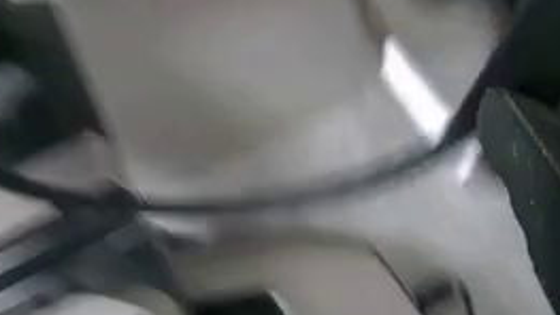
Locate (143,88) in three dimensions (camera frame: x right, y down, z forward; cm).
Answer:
(-18.1, -9.3, 91.2)

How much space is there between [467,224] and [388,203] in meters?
0.10

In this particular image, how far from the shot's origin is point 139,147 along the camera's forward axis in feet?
3.25

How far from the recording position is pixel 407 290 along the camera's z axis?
2.820 feet

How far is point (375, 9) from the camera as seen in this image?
3.208ft

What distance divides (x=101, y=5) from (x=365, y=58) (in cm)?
41.4

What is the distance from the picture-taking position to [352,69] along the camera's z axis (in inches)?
41.08

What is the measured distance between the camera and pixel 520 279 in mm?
841

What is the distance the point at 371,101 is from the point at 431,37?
0.404 feet

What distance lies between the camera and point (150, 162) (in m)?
1.02

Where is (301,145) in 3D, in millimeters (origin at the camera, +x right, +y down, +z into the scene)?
(28, -18, 1019)

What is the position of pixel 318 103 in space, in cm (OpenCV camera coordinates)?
(5.4, -8.3, 106.2)

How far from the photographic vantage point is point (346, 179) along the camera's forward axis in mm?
967

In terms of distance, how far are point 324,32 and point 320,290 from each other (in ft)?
1.14

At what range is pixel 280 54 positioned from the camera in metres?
0.97

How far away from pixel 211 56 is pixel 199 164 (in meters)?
0.18

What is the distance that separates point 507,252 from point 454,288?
0.08 m

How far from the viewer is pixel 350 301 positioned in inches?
33.86
